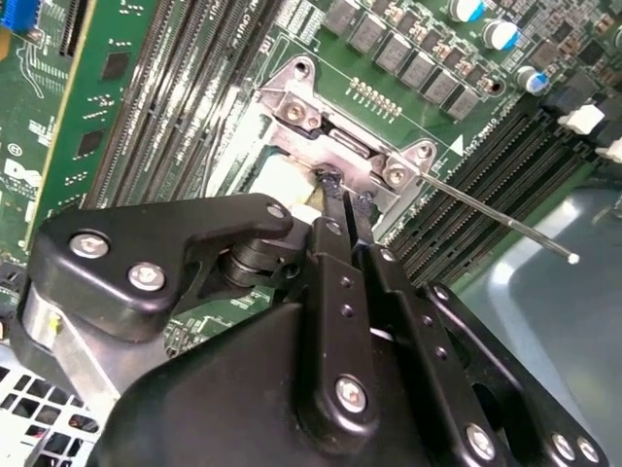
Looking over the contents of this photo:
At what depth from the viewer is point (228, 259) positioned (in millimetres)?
106

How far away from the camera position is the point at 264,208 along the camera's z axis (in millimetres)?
109

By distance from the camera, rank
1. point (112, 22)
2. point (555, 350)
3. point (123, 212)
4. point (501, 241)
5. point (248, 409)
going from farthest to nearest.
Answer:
point (501, 241), point (555, 350), point (112, 22), point (123, 212), point (248, 409)

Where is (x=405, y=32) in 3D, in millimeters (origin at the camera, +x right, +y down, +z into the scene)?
(32, -65, 126)

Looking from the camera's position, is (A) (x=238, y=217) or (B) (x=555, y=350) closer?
(A) (x=238, y=217)

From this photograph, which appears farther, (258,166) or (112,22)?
(258,166)

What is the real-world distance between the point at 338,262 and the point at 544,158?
0.101 metres

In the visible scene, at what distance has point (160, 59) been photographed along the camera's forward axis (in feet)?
0.428

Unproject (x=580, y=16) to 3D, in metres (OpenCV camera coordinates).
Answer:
(0.087, -0.069, 0.123)

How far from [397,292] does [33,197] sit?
6.28 inches

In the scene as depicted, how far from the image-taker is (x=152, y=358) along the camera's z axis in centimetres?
6.7

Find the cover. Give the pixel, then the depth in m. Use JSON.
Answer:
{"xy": [350, 156], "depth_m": 0.145}

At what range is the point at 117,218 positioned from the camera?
77mm

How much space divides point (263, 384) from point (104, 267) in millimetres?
34

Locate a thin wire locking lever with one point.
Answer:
[495,218]

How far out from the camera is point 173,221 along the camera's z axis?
0.085m

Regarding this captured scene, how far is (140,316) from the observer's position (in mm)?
64

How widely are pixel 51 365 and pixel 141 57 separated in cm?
10.0

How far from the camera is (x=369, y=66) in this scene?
13.3cm
